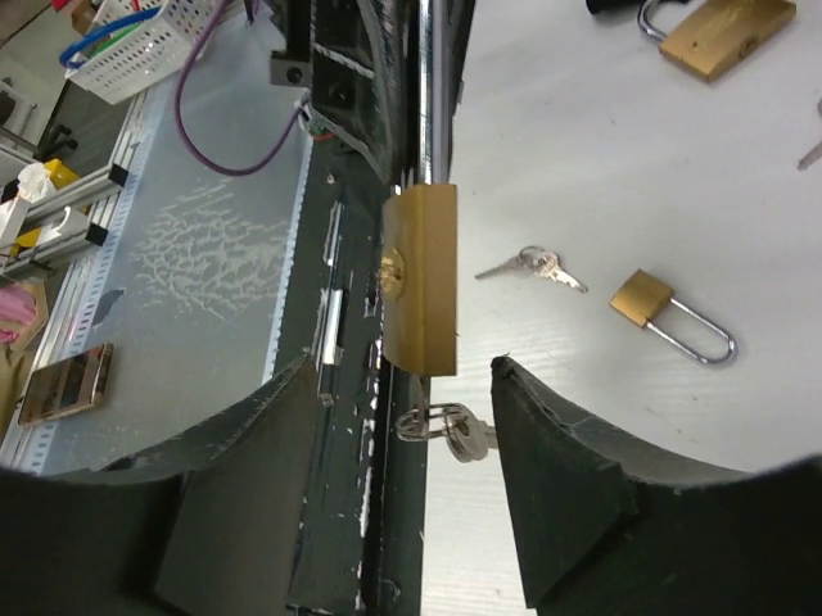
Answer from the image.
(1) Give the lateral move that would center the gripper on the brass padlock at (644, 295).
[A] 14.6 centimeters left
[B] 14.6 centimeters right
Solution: [B]
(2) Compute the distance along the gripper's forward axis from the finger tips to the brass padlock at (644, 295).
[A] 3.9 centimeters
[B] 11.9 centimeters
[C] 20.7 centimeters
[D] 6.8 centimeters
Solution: [B]
